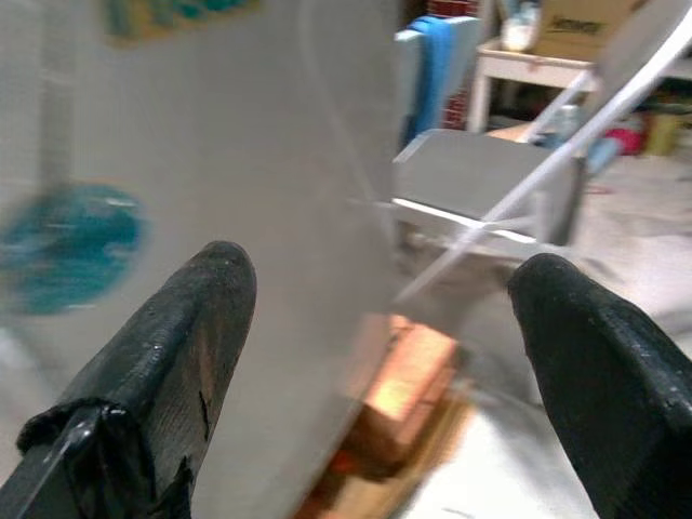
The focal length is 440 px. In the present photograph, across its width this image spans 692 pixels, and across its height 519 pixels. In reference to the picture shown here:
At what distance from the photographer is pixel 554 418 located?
8.3 centimetres

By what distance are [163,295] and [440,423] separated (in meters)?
0.84

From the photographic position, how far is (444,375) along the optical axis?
809mm

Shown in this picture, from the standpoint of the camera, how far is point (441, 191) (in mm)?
828

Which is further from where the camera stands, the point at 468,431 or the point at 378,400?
the point at 468,431

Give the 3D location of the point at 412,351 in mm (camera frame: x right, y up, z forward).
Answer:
(119, -174, 775)

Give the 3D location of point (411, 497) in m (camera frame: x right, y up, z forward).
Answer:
(0.115, -0.426, 0.761)

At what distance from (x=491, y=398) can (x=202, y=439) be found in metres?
0.93

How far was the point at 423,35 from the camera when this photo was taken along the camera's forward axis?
898mm

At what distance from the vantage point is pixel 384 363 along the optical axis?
753 millimetres

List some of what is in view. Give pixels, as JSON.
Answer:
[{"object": "teal sticker", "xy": [66, 243]}]

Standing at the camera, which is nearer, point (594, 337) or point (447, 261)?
point (594, 337)

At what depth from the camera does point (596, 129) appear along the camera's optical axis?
1.914 ft

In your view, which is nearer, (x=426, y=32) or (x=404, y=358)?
(x=404, y=358)

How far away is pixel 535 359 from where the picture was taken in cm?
9.1

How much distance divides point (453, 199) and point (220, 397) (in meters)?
0.77

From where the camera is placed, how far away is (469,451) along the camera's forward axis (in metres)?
0.82

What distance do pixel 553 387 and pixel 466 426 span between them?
857 millimetres
